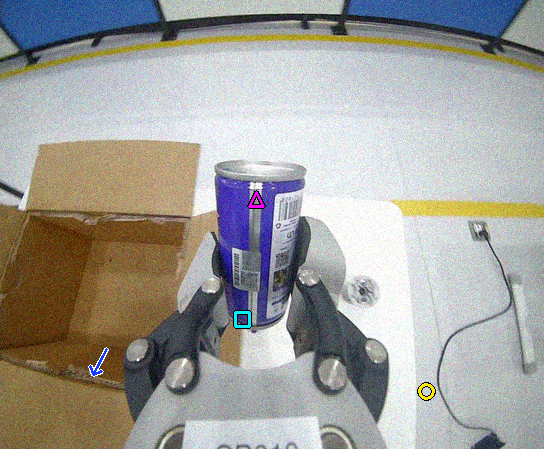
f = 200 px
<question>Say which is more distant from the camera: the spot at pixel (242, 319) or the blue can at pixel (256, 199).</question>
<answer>spot at pixel (242, 319)</answer>
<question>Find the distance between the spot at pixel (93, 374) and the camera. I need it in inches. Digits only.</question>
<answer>10.5</answer>
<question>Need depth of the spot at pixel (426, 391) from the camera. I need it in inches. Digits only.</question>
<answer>31.9</answer>
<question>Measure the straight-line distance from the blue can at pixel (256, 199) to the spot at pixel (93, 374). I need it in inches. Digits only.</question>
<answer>14.4</answer>
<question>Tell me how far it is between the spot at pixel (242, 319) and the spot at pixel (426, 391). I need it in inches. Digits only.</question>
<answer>47.1</answer>
